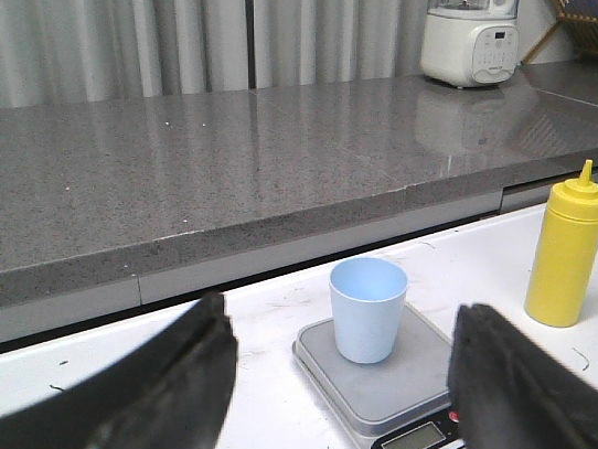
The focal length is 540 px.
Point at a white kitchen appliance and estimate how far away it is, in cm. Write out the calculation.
Location: (469, 47)
Opposite edges: (424, 28), (516, 30)
Span in the image = sqrt((516 - 424)^2 + (30 - 28)^2) = 92 px
Physical span: about 22.2 cm
Depth = focal length * physical span / span in the image = 540 * 22.2 / 92 = 130.3 cm
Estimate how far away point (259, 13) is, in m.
1.212
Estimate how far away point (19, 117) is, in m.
0.991
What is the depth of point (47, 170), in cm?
77.7
